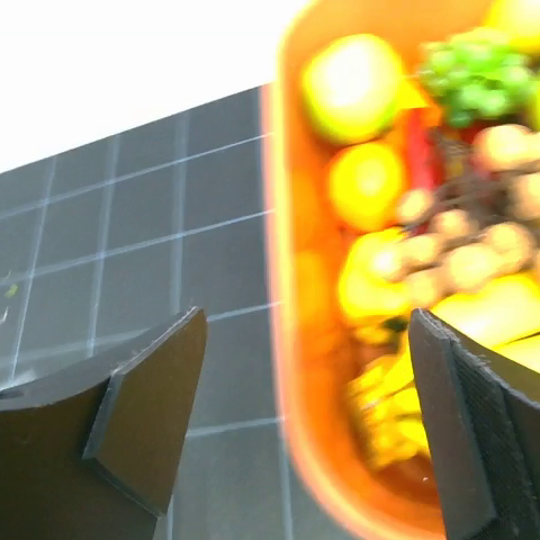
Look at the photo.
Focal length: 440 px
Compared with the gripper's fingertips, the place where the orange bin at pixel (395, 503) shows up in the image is lower.
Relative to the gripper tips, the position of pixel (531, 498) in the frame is lower.
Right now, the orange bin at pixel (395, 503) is 13.1 centimeters from the gripper tips.
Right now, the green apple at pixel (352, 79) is 23.9 centimeters from the gripper tips.
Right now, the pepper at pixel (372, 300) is 16.5 centimeters from the gripper tips.
